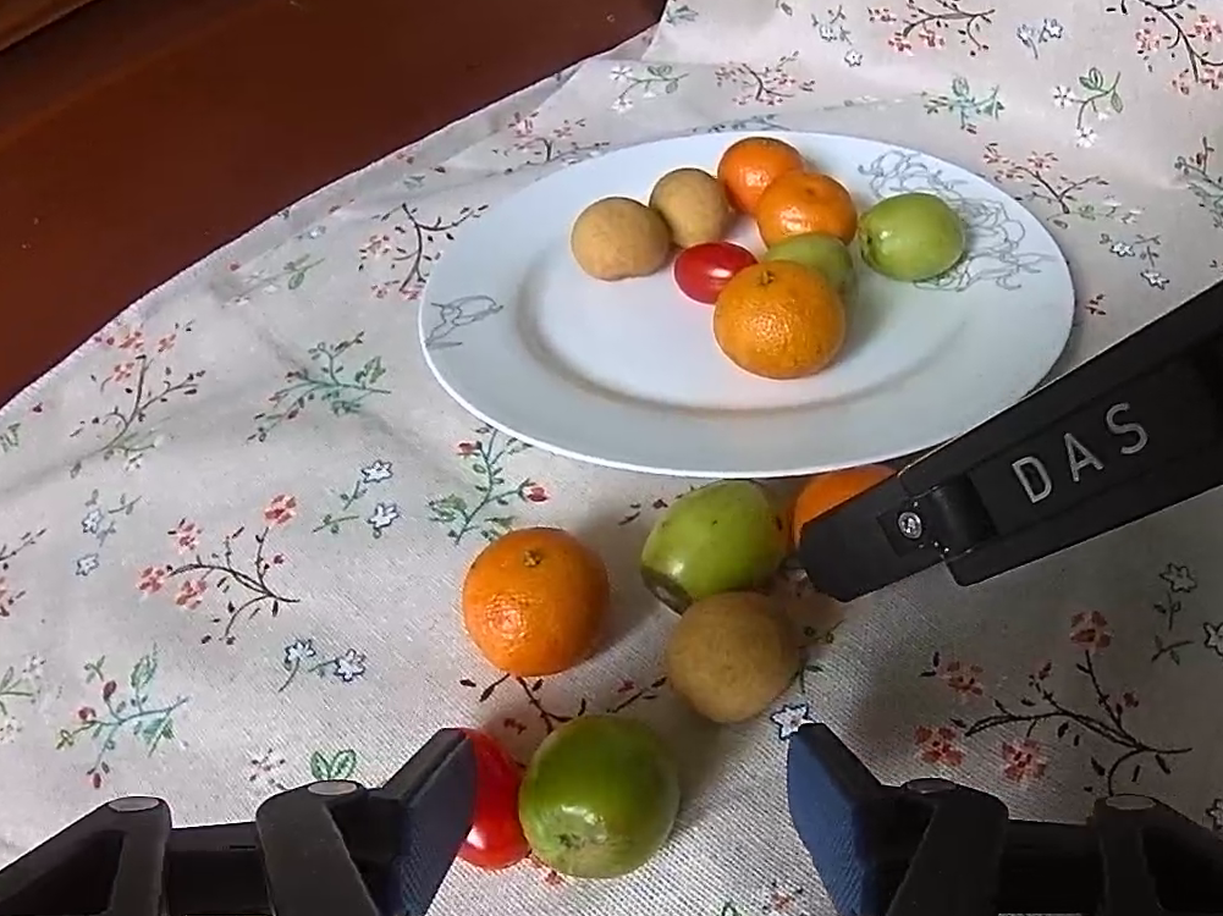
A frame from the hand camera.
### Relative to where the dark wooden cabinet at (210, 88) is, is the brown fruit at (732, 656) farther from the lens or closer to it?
Closer

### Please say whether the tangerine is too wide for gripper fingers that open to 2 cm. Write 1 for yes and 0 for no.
1

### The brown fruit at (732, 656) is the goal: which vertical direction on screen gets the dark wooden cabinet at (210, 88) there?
Down

